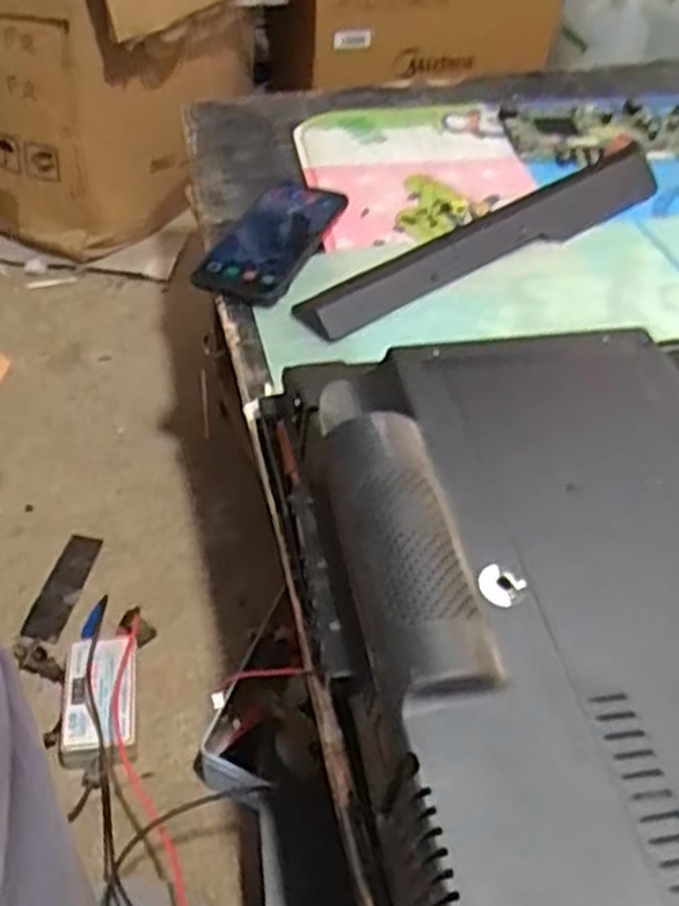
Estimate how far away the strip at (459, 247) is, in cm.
72.4
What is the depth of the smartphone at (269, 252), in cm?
73.6
